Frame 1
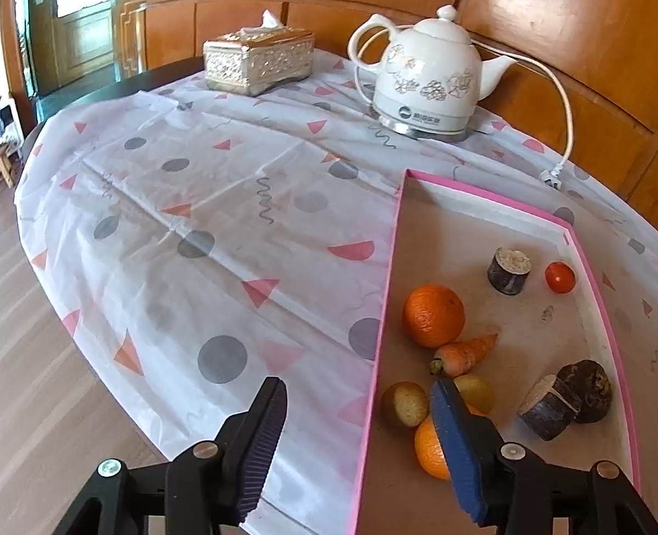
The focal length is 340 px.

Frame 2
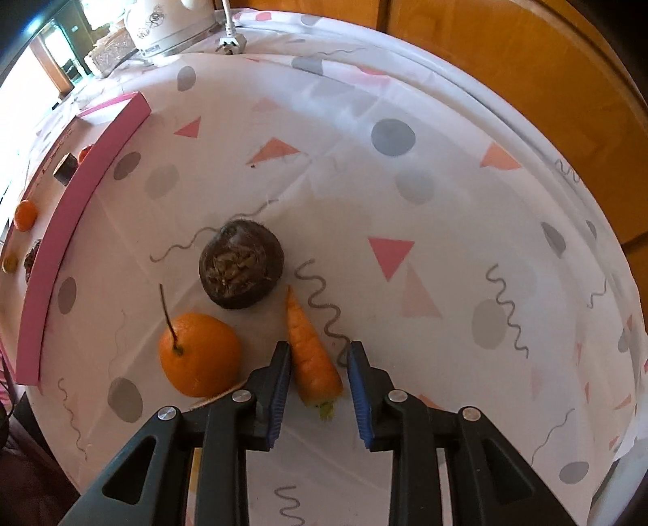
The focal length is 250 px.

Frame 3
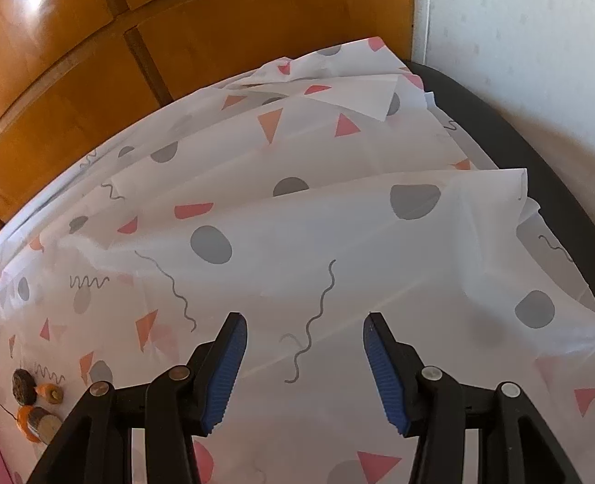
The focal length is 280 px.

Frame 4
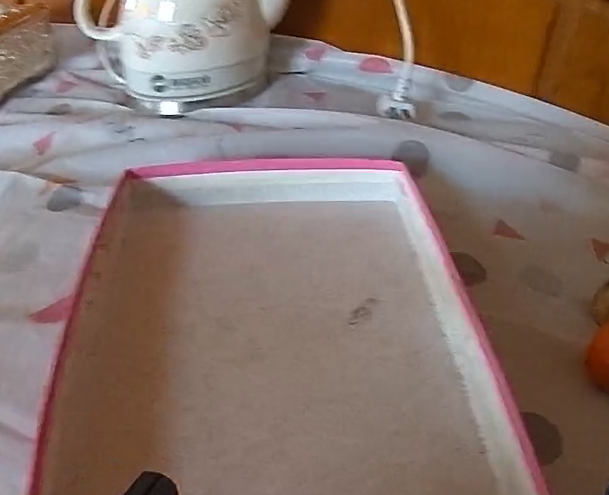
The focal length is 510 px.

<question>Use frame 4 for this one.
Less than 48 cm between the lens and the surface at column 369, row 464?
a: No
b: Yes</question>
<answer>b</answer>
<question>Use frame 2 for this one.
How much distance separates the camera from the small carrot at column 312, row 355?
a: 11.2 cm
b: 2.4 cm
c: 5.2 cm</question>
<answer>a</answer>
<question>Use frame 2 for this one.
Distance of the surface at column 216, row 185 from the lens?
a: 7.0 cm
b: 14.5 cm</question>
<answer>b</answer>
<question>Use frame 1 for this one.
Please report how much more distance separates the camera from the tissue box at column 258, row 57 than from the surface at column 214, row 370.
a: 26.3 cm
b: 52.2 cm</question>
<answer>a</answer>
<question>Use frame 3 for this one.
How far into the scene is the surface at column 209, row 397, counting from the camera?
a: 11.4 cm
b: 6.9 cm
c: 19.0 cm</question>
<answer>b</answer>
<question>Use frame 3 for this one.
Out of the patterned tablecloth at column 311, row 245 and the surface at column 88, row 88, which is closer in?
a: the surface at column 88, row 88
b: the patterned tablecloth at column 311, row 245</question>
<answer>b</answer>
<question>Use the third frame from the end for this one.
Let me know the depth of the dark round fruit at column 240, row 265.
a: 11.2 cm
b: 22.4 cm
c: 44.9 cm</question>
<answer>a</answer>
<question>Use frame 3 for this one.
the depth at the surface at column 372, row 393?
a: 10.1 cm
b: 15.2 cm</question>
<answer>b</answer>
